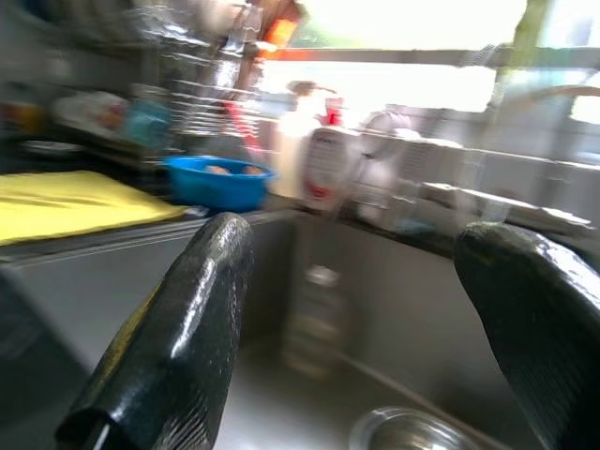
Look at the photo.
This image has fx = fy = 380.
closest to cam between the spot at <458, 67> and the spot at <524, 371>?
the spot at <524, 371>
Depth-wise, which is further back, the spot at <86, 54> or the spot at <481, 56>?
the spot at <86, 54>
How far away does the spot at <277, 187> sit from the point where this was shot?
687 mm
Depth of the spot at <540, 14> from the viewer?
441 mm
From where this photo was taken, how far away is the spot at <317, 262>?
633 mm
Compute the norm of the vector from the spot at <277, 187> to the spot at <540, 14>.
442 mm
